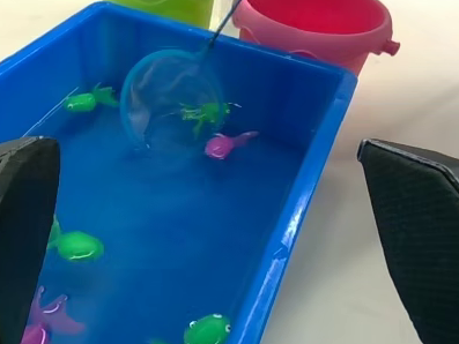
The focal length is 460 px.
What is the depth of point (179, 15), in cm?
35.4
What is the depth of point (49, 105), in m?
0.318
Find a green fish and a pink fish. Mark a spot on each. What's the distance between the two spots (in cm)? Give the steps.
Green fish: at (76, 246), depth ≈ 23.9 cm
Pink fish: at (221, 144), depth ≈ 31.4 cm
Offset across the image ≈ 10.0 cm
Depth offset = 31.4 − 23.9 = 7.5 cm
Distance = √(offset across the image² + depth offset²) = √(10.0² + 7.5²) = 12.5 cm
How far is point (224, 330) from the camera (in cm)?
19.6
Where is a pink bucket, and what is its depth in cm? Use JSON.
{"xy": [310, 15], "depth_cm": 37.8}
